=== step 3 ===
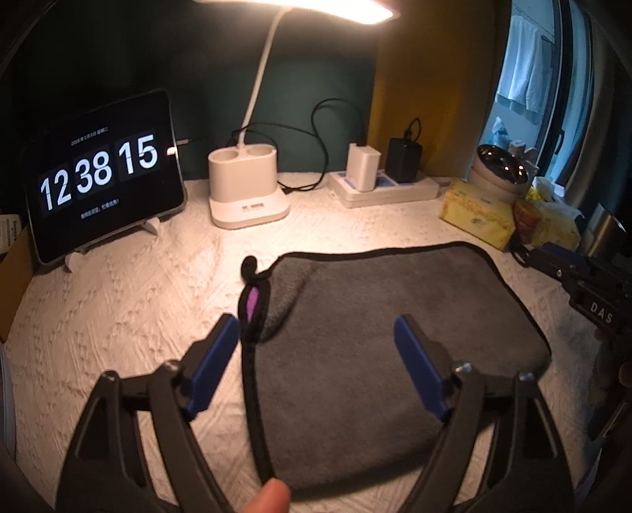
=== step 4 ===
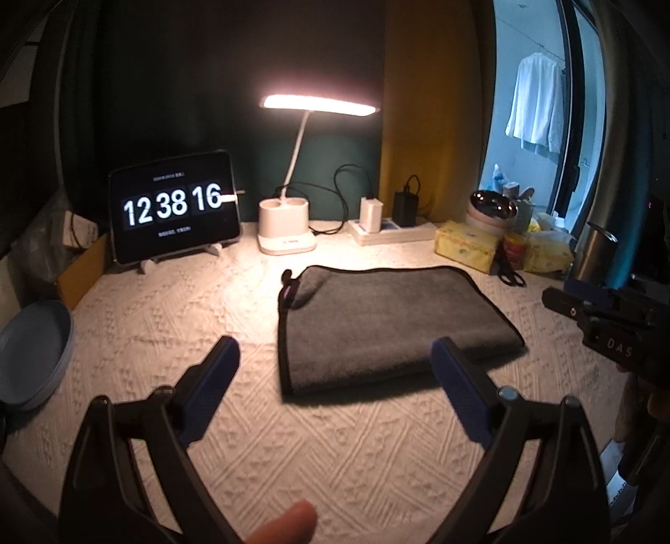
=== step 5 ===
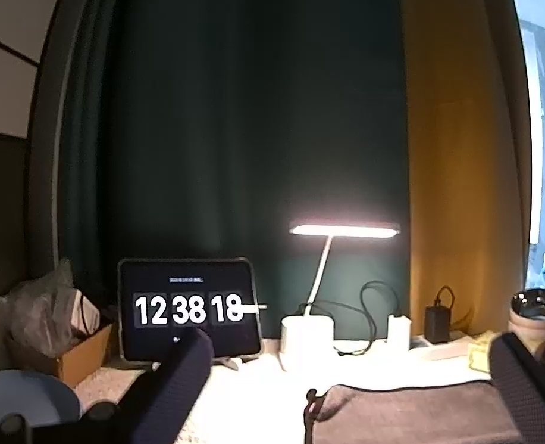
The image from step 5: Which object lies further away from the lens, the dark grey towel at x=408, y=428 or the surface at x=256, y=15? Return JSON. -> {"estimate": "surface at x=256, y=15"}
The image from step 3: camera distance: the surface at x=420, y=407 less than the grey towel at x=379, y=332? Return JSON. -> {"estimate": true}
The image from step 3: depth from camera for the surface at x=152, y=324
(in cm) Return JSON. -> {"estimate_cm": 17.4}
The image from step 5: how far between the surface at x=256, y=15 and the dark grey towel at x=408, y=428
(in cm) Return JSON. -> {"estimate_cm": 74.5}
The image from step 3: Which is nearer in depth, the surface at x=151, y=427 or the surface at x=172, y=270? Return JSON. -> {"estimate": "surface at x=151, y=427"}
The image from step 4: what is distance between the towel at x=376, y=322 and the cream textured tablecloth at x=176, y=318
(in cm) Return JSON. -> {"estimate_cm": 25.3}
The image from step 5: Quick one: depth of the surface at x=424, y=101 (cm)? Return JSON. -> {"estimate_cm": 63.3}
